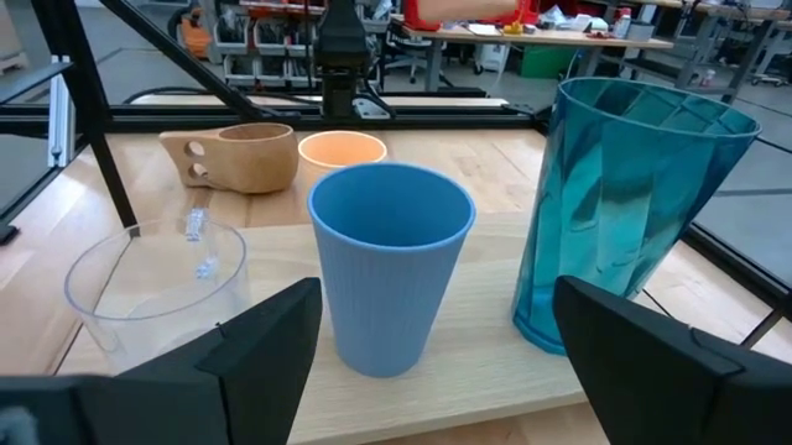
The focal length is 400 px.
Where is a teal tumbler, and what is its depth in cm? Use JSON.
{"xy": [650, 142], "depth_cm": 16.6}
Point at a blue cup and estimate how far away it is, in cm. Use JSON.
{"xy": [391, 210], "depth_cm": 24.2}
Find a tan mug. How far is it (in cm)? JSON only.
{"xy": [240, 158], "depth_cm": 44.2}
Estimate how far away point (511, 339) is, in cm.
26.7
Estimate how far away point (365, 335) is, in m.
0.211
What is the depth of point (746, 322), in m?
0.360
